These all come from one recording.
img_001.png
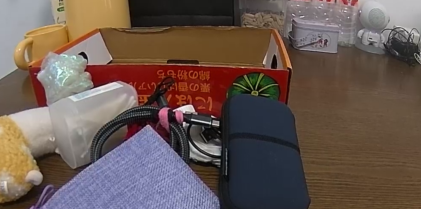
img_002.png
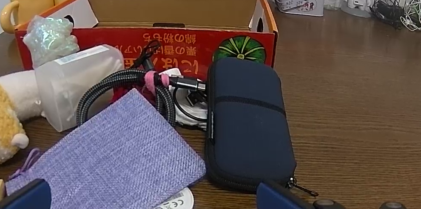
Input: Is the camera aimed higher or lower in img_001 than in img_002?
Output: Higher.
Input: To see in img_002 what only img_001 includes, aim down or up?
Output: Up.
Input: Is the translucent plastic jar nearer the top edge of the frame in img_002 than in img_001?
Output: Yes.
